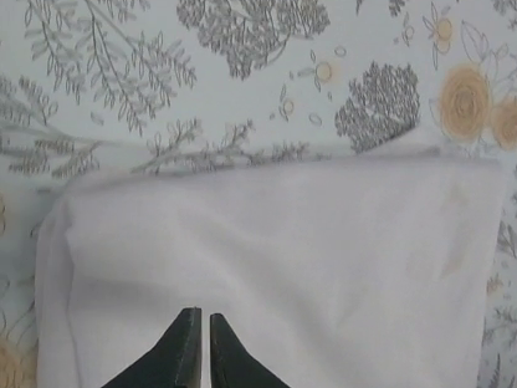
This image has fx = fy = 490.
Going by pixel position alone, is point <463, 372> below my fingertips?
yes
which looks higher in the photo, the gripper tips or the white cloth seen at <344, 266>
the white cloth seen at <344, 266>
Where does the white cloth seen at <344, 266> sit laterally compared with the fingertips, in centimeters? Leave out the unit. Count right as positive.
7
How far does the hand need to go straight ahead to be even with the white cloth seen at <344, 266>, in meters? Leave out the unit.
0.07
